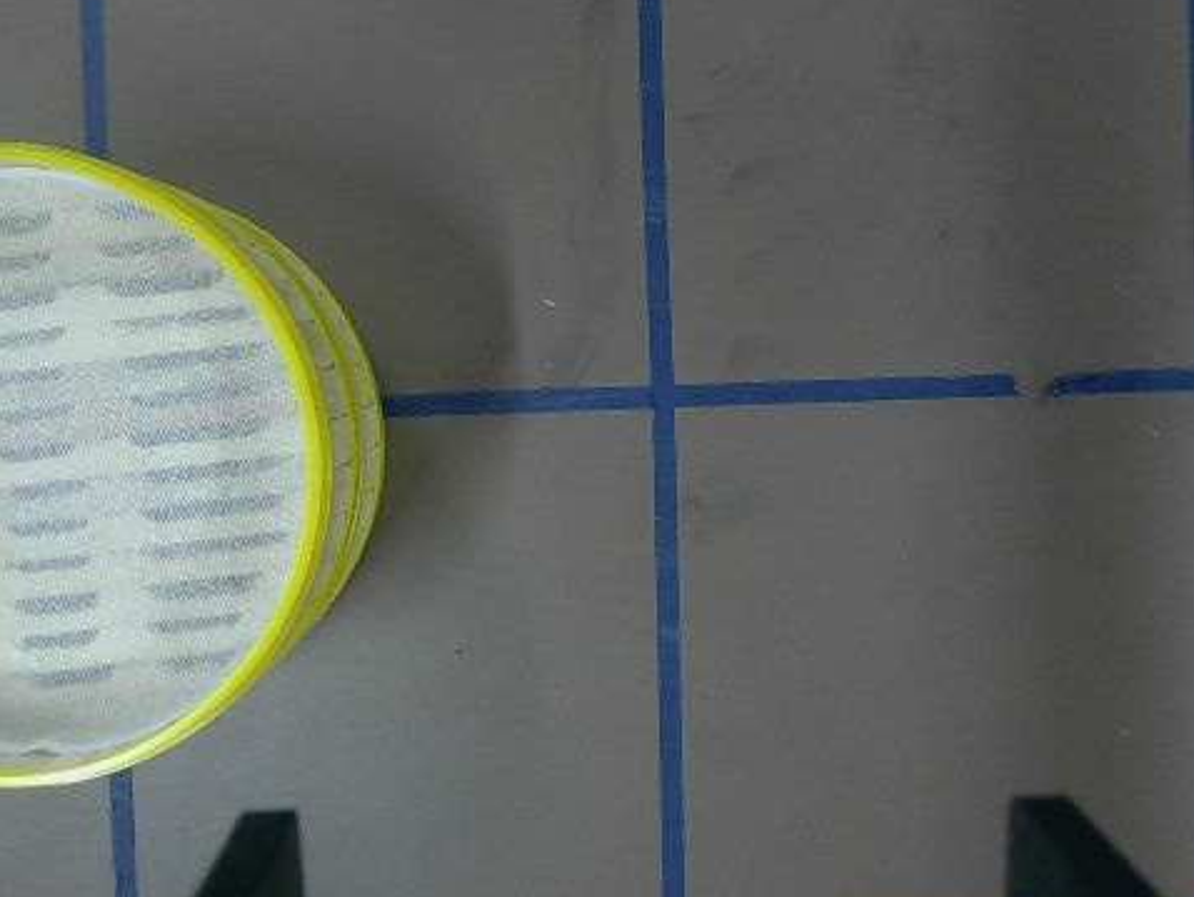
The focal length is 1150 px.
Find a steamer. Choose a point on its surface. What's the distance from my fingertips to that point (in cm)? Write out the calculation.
Where the fingertips would meet: pixel (647, 826), depth ≈ 16.0 cm
Steamer: pixel (43, 453), depth ≈ 41.9 cm
Ahead = object depth - fingertip depth = 41.9 - 16.0 = 25.9 cm
Right of the fingertips ≈ -20.2 cm
Down from the fingertips ≈ -3.8 cm
Straight-line distance = √(ahead² + right² + down²) = √(25.9² + (-20.2)² + (-3.8)²) = 33.1 cm
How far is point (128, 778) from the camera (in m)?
0.511
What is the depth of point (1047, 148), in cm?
49.6
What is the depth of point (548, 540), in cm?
50.5
